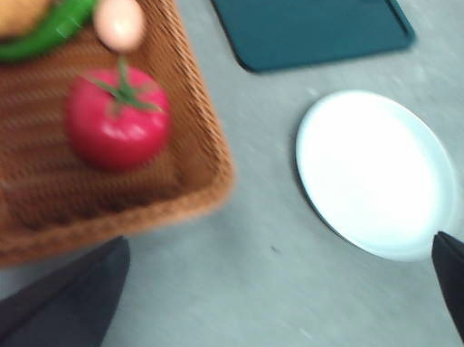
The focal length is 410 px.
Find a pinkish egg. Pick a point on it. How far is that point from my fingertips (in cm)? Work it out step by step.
Where the fingertips would meet: at (285, 245), depth ~ 12.3 cm
Pinkish egg: at (120, 20), depth ~ 37.8 cm
Forward = object depth - fingertip depth = 37.8 - 12.3 = 25.5 cm
Right of the fingertips ~ -14.9 cm
Down from the fingertips ~ -14.6 cm
Total distance = sqrt(forward**2 + right**2 + down**2) = sqrt(25.5**2 + (-14.9)**2 + (-14.6)**2) = 32.9 cm
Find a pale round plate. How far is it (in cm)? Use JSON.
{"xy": [375, 172], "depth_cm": 45.0}
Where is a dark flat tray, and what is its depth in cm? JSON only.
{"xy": [305, 11], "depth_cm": 53.2}
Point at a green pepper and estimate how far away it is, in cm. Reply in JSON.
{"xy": [60, 15], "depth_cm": 37.2}
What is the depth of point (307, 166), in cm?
42.2
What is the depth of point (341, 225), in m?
0.407
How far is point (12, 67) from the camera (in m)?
0.363
